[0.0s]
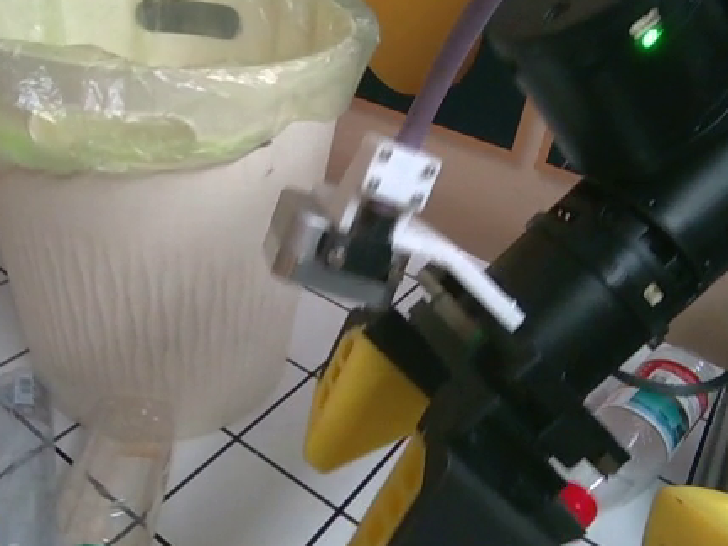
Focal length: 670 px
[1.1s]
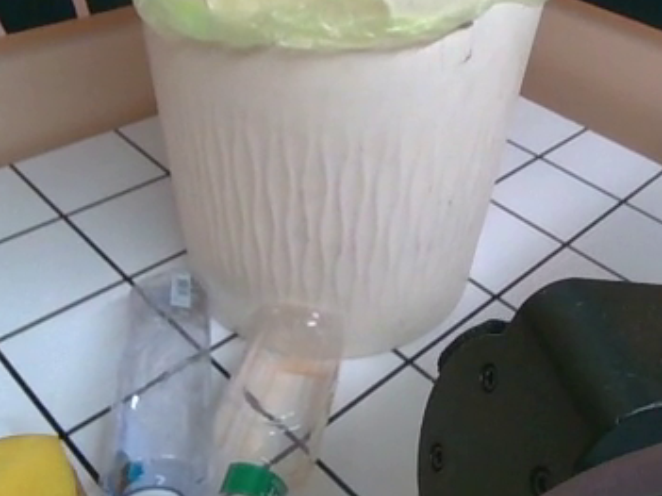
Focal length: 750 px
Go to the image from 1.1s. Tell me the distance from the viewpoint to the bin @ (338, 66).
36.6 centimeters.
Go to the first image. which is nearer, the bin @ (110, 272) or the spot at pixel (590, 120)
The spot at pixel (590, 120).
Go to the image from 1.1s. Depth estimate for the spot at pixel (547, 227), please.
65.1 centimeters.
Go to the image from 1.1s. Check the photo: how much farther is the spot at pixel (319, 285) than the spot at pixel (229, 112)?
7.1 centimeters.
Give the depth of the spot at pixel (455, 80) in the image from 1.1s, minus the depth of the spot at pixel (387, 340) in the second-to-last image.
11.3 centimeters.
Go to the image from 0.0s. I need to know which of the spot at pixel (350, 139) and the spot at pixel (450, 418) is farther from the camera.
The spot at pixel (350, 139).
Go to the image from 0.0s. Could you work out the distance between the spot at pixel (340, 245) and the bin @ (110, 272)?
24.6 centimeters.
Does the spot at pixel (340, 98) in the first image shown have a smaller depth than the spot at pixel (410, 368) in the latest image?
Yes.
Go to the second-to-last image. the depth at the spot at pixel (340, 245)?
19.8 centimeters.
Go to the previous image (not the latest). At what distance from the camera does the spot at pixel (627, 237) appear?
21.9 centimeters.
